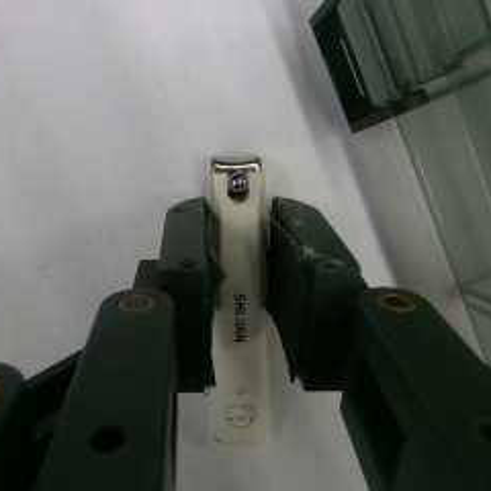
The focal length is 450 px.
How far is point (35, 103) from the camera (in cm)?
10.4
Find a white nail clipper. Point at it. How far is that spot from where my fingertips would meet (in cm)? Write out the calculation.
Where the fingertips would meet: at (243, 271), depth ≈ 11.2 cm
White nail clipper: at (240, 406), depth ≈ 9.4 cm
Forward = object depth − fingertip depth = 9.4 − 11.2 = -1.8 cm
Right of the fingertips ≈ -0.2 cm
Down from the fingertips ≈ 2.7 cm
Straight-line distance = √(forward² + right² + down²) = √((-1.8)² + (-0.2)² + 2.7²) = 3.3 cm
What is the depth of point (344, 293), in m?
0.075
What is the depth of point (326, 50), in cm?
9.5
